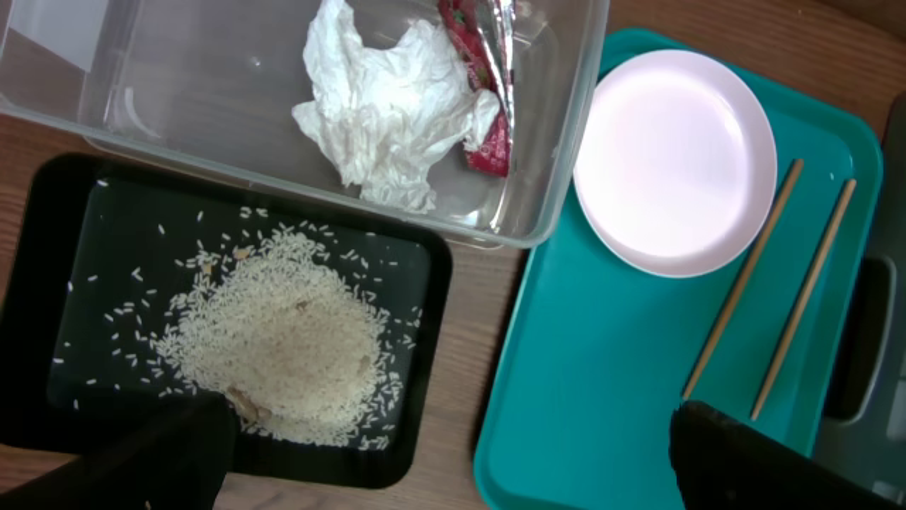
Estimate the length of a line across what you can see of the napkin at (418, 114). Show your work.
Physical size ≈ 12.0 cm
Endpoints: (313, 92), (480, 128)
Size in the image = √((480 - 313)² + (128 - 92)²) = 171 px
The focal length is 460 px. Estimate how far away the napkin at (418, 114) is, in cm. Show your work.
Distance = focal length × physical size / size in the image = 460 × 12.0 / 171 = 32.3 cm
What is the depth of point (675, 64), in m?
0.383
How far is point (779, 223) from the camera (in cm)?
41.8
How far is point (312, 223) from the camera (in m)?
0.346
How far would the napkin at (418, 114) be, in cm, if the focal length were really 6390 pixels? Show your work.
Distance = focal length × physical size / size in the image = 6390 × 12.0 / 171 = 448.4 cm
